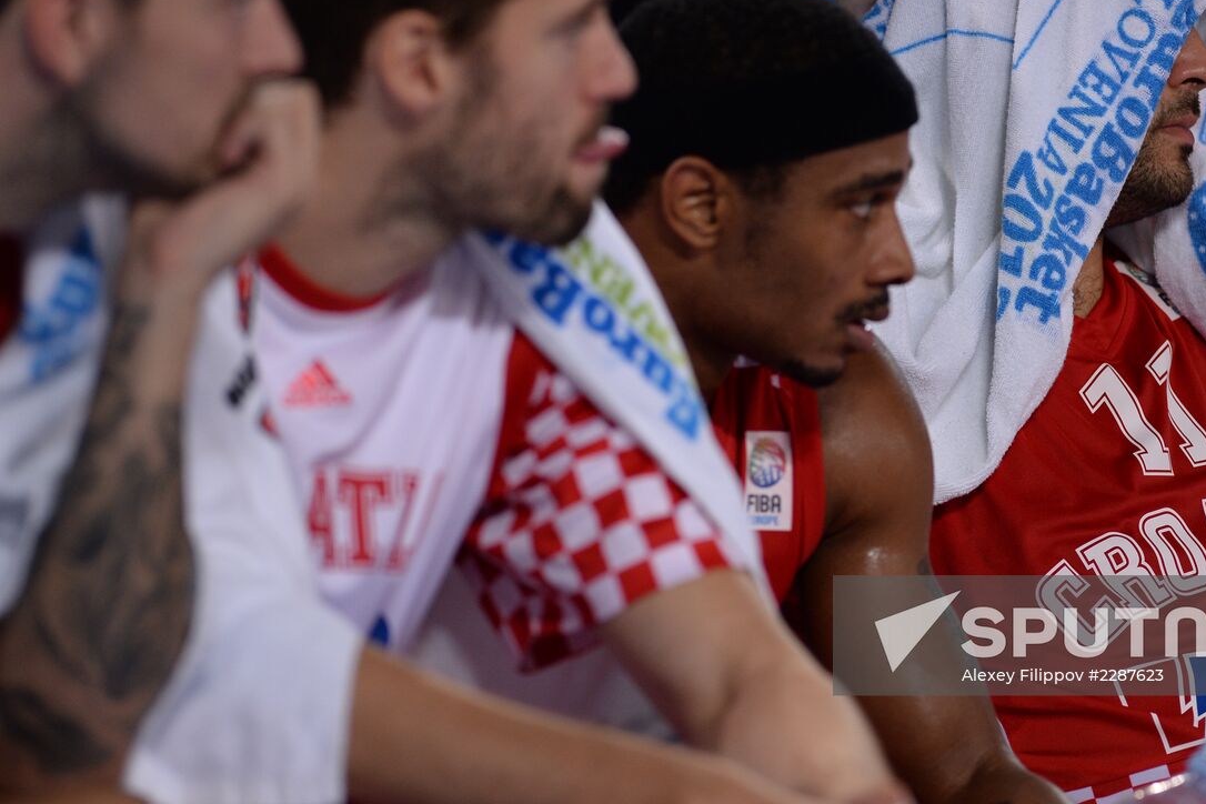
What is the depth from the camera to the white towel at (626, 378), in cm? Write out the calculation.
Edges: (545, 248), (760, 570)
Actual span parallel to the image plane ≈ 23.5 cm
Apparent span = sqrt((760 - 545)^2 + (570 - 248)^2) = 387 px
Focal length ≈ 9760 px
Distance = focal length * actual span / apparent span = 9760 * 23.5 / 387 = 592.7 cm
